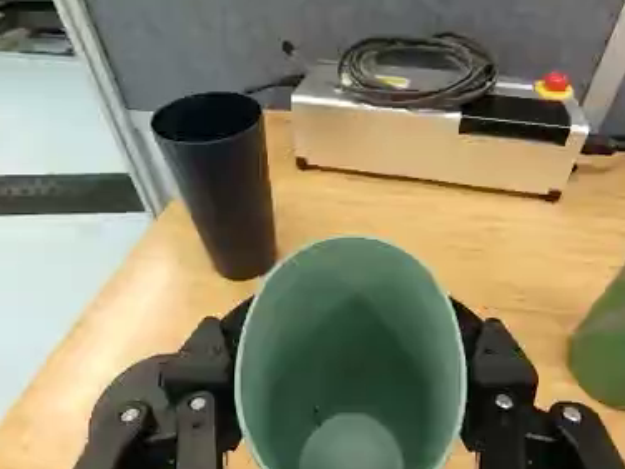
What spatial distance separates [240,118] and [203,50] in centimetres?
41.2

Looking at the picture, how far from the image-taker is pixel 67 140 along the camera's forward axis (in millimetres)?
2037

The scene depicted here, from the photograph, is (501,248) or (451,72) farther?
(451,72)

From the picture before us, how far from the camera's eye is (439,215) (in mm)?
469

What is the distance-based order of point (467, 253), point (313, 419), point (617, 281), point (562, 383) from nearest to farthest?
point (313, 419), point (617, 281), point (562, 383), point (467, 253)

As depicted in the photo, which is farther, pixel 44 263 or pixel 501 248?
pixel 44 263

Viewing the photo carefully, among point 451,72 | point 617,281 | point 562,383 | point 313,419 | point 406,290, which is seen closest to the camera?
point 406,290

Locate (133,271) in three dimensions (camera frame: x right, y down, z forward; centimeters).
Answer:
(-18.6, 3.9, 43.8)

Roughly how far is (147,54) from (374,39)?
41.2cm

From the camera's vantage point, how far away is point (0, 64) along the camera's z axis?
2834 mm

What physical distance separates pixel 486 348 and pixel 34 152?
231.9 cm

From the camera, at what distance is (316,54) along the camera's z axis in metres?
0.649

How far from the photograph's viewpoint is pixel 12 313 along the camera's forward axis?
129.8 centimetres

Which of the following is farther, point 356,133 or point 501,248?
point 356,133

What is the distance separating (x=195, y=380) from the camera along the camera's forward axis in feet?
0.422

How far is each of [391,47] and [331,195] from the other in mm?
247

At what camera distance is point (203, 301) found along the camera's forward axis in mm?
403

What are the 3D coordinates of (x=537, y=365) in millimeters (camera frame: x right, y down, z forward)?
(195, 113, 326)

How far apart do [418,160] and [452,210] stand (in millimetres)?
78

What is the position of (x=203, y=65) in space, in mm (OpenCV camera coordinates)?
(-189, -298, 715)

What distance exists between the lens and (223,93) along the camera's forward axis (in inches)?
13.95

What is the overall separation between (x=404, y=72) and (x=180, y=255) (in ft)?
1.209

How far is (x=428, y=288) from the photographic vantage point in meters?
0.147
